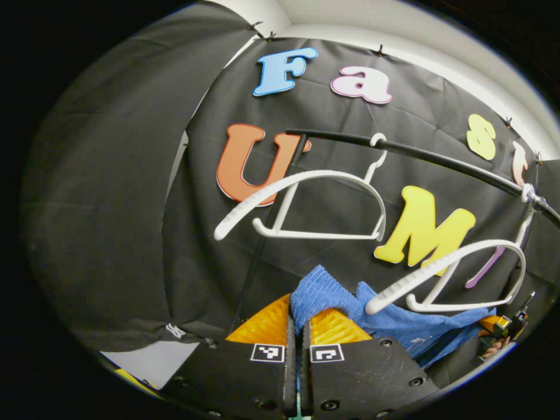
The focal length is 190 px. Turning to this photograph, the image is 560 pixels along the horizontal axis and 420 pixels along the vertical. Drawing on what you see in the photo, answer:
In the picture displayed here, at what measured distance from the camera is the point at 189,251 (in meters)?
0.676

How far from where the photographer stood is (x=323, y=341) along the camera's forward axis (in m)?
0.069

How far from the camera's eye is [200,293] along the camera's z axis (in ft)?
2.334

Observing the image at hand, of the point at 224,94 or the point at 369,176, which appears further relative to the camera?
the point at 224,94

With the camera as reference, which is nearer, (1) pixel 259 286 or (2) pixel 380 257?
(2) pixel 380 257

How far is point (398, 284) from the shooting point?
0.098m

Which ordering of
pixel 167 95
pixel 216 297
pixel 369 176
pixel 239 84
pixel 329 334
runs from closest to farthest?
pixel 329 334 < pixel 369 176 < pixel 167 95 < pixel 239 84 < pixel 216 297

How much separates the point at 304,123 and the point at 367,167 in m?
0.259

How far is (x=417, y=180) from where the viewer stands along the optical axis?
449 millimetres

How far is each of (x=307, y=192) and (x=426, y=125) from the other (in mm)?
508

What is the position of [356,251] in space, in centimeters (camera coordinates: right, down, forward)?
(22.5, 14.2, 50.8)

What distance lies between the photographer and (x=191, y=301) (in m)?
0.719

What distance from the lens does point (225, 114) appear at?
0.583 meters

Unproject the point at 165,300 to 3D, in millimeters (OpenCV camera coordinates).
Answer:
(-572, 486, 674)

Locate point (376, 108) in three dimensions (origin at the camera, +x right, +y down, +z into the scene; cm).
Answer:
(31.2, -39.3, 47.8)

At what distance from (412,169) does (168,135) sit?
831 millimetres

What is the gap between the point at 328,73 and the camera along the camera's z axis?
1.660ft

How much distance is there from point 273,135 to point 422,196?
0.521 m

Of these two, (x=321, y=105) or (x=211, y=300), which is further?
(x=211, y=300)

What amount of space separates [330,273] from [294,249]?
0.144 metres

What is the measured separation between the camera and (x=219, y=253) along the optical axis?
636 millimetres

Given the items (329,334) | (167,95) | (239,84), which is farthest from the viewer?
(239,84)

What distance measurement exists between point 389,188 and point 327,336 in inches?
20.66
